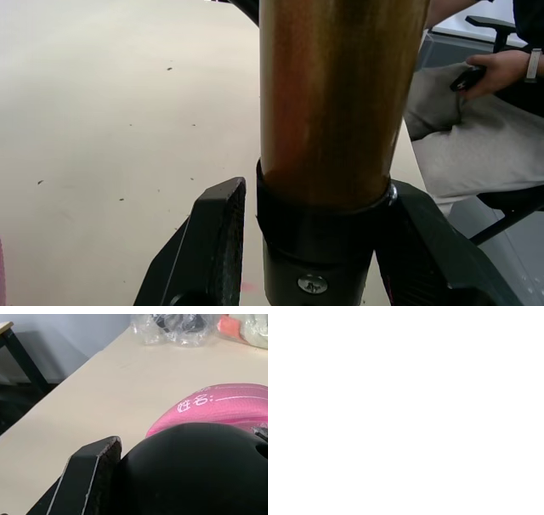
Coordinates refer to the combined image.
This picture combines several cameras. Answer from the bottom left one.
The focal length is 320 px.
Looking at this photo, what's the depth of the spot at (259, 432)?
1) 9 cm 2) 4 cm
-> 1
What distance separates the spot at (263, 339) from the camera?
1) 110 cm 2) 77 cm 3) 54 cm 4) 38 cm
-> 3
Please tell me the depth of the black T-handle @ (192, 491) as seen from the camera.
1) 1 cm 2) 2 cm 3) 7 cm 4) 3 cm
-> 3
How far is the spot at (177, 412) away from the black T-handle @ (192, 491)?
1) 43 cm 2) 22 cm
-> 2
